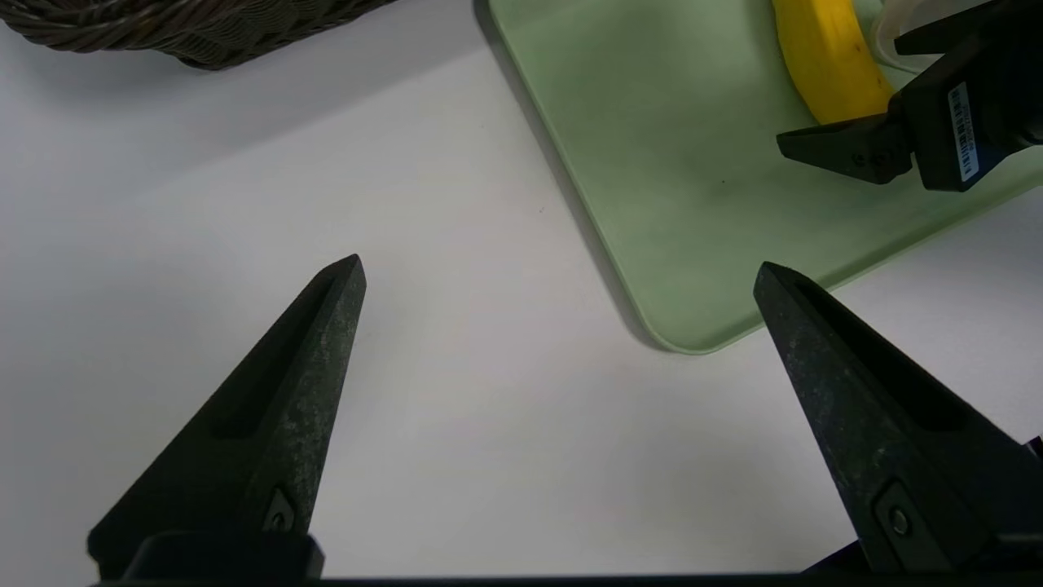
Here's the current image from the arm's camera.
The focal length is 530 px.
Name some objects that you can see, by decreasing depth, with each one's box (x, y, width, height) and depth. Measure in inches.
1. green tray: [490, 0, 553, 354], 12.7 in
2. yellow banana: [772, 0, 122, 124], 11.7 in

